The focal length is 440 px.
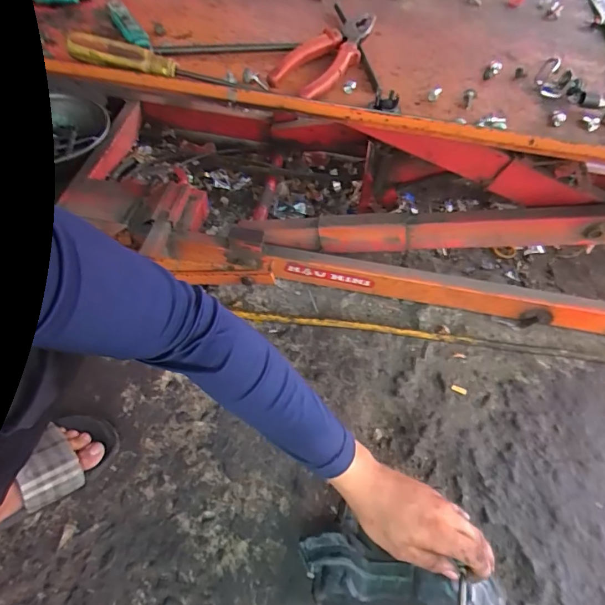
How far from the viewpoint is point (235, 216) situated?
37.02 inches

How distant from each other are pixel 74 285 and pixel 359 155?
826mm

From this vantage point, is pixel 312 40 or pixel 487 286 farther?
pixel 487 286

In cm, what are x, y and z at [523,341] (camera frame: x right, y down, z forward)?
(41.2, 7.3, 82.2)

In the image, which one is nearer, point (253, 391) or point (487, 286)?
point (253, 391)

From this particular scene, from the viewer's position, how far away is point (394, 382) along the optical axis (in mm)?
771

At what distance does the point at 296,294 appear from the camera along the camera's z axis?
0.851 m

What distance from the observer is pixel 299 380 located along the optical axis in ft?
1.429

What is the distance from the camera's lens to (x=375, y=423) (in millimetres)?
743

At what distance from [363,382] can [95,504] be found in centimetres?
44.8

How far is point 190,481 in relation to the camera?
0.648m

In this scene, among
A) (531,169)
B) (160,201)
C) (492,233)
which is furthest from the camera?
(160,201)

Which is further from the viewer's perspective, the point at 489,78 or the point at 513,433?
the point at 513,433

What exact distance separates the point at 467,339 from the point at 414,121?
0.482 metres

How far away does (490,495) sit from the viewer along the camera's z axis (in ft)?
2.209

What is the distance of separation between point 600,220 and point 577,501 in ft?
1.393

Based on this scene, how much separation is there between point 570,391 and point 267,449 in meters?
0.542

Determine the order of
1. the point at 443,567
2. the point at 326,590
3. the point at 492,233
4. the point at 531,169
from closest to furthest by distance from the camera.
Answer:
the point at 443,567 → the point at 326,590 → the point at 531,169 → the point at 492,233

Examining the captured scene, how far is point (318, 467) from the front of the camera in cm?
43.2

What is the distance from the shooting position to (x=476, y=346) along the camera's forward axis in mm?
812

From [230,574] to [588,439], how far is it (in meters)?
0.598

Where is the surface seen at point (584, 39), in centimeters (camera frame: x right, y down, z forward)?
(38.0, -35.4, 59.2)

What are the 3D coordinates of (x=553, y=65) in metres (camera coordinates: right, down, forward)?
(0.280, -0.265, 0.492)
